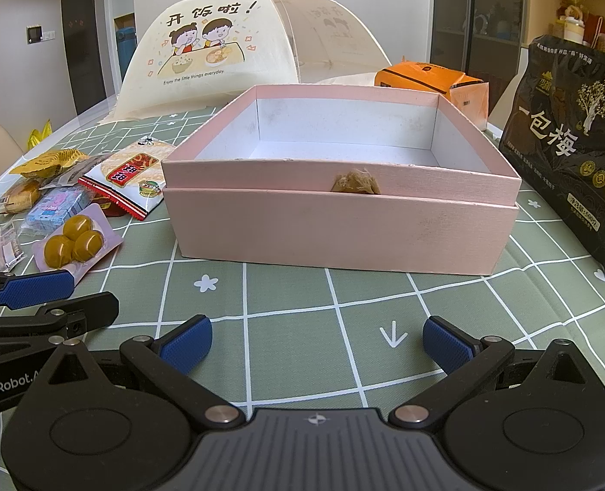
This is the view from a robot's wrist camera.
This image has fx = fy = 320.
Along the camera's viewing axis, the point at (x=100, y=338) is 14.6 cm out.
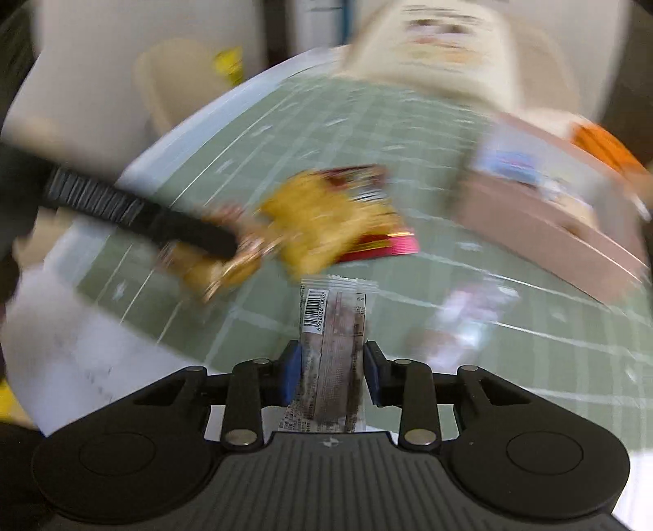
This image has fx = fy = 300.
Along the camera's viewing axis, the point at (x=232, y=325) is 21.4 cm out.
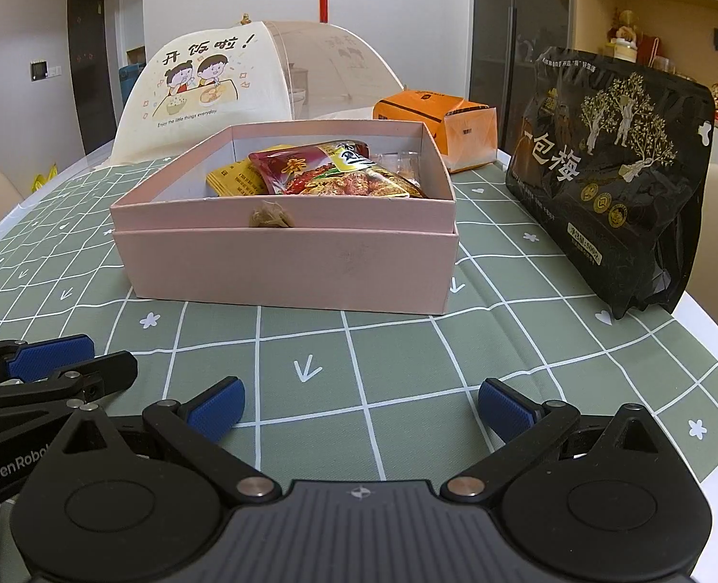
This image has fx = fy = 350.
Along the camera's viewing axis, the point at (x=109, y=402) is 14.0 cm out.
